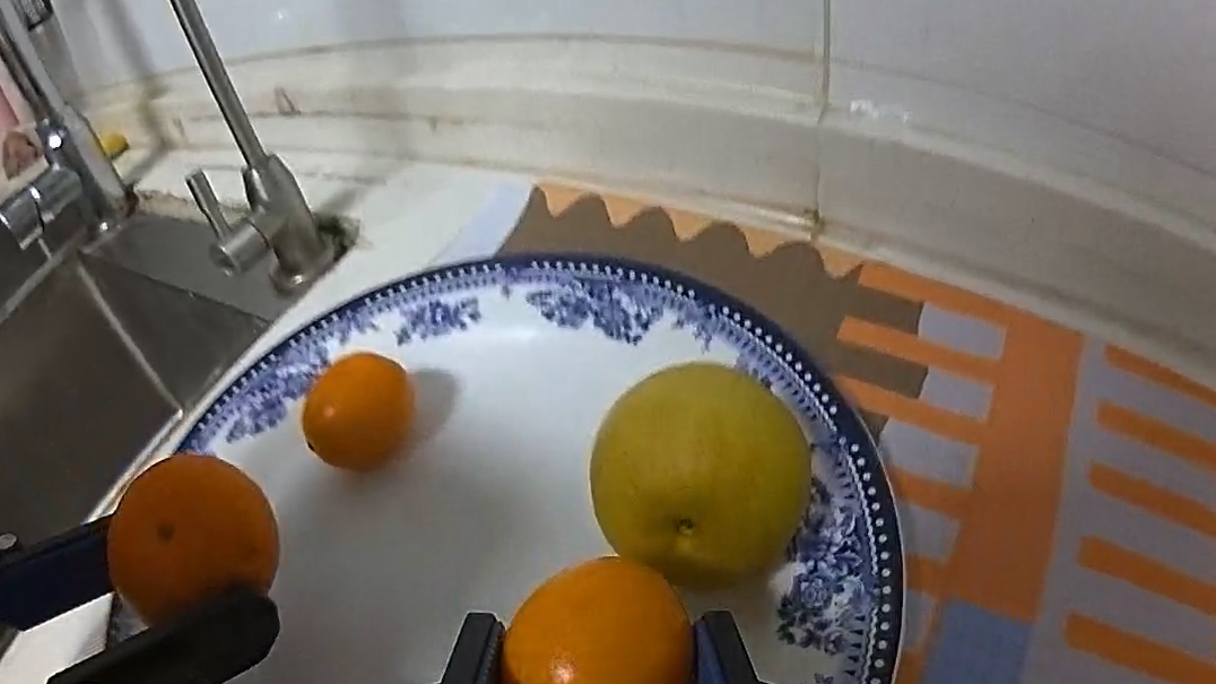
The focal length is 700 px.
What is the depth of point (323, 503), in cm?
19.6
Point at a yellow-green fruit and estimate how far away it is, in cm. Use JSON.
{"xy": [701, 470], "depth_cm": 13.7}
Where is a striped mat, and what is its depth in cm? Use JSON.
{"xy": [1040, 459], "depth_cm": 17.0}
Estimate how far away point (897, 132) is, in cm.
20.7
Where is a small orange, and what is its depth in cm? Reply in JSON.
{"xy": [358, 410], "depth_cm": 18.8}
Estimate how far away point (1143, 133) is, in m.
0.159
